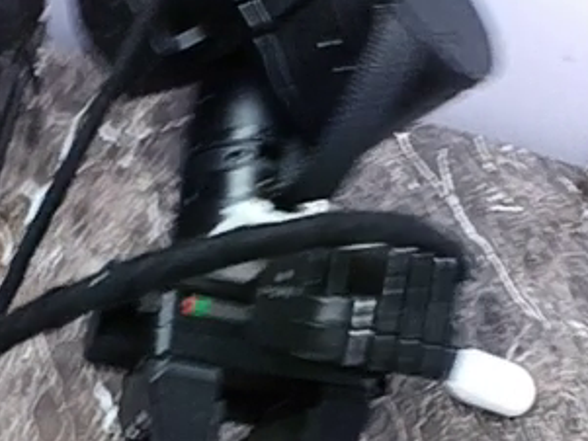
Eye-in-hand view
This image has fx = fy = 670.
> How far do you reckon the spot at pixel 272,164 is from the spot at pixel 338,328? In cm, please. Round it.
Looks like 12 cm.
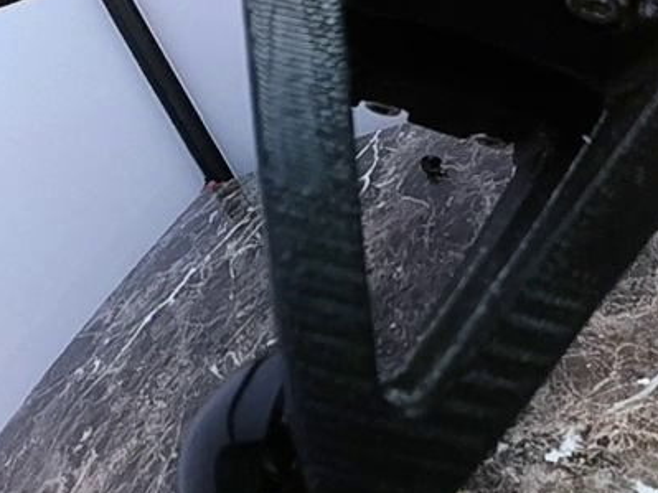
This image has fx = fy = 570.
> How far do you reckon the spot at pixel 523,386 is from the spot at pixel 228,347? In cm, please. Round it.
Looks like 38 cm.
